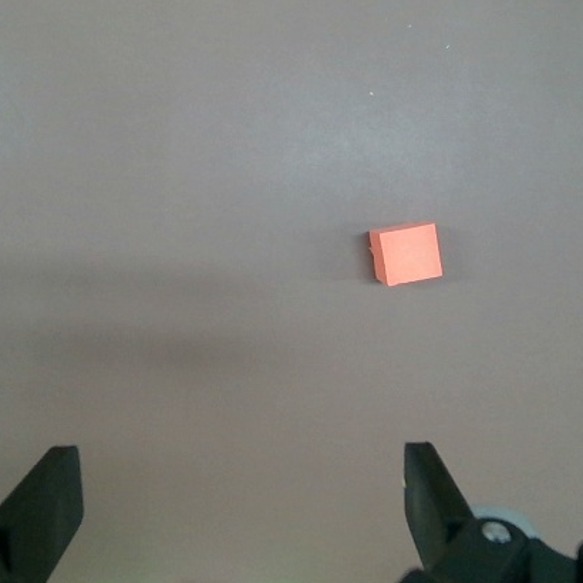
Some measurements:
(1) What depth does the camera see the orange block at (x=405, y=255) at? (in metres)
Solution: 0.597
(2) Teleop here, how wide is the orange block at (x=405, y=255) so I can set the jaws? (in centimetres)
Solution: 7.7
